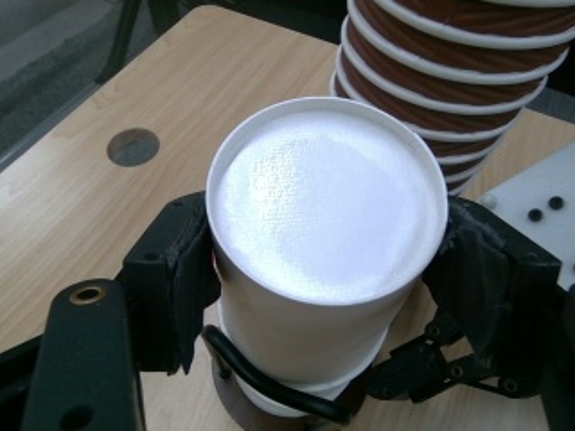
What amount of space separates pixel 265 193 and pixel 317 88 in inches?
14.32

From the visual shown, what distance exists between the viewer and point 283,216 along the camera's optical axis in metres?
0.09

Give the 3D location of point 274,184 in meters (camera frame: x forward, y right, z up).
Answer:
(0.092, -0.003, 0.007)

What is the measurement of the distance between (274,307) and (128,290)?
30 mm

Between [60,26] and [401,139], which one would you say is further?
[60,26]

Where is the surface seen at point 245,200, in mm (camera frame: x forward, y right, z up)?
(90, -10, 4)

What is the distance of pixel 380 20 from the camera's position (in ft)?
0.48

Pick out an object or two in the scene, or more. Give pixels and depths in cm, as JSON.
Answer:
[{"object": "upside-down white paper cup", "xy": [322, 234], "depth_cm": 8.7}]

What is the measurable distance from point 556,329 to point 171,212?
8.1 cm

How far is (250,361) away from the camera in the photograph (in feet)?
0.47

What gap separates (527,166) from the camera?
0.38 meters

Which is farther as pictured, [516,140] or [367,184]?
[516,140]

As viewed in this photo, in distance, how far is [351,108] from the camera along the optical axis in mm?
100

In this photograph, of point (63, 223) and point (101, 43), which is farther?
point (101, 43)

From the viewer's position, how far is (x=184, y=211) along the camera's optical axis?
9.2 cm

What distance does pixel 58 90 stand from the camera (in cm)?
135.2

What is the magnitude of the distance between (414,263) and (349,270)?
1.4 centimetres

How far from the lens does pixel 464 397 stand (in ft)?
0.87
